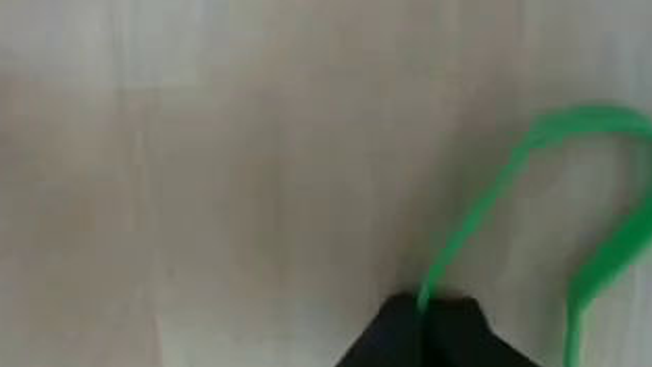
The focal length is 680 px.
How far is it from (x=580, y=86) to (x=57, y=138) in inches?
2.93

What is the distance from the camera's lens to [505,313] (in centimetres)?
10.7

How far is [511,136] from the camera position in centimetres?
9.7

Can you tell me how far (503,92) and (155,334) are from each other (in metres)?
0.065

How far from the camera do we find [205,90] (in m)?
0.094

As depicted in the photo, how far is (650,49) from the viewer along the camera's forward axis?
3.69 inches

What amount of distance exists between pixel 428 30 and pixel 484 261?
36mm

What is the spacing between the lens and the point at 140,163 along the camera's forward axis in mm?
98

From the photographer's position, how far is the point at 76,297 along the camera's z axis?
0.342ft

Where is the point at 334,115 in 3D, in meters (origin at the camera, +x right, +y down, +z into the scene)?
(0.001, -0.009, 0.096)

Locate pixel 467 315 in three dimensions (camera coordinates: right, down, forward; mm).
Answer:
(21, 19, 98)

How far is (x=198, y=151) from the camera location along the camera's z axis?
9.7cm

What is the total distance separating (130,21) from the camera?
0.300ft

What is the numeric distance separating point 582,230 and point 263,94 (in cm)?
5.2

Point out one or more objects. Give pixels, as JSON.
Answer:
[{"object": "green rubber band", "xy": [600, 194]}]
